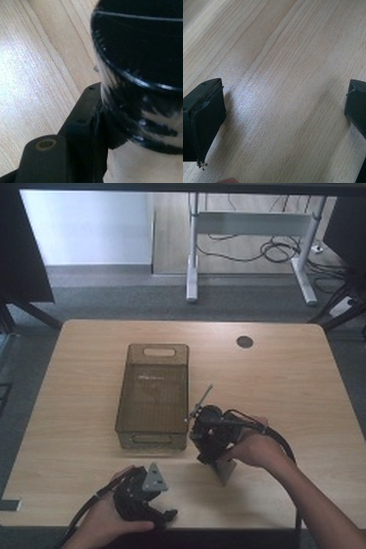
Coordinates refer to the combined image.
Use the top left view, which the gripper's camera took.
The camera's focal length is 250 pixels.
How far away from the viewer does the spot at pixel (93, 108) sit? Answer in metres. Around 0.08 m.
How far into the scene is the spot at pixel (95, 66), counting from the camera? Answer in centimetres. Around 17 cm.
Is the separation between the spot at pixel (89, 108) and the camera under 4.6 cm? No.
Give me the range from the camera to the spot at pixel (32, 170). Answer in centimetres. Around 6 cm.
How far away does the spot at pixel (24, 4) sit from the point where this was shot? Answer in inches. Around 7 in.
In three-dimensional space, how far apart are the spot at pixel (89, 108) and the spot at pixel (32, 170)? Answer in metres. Around 0.03 m.
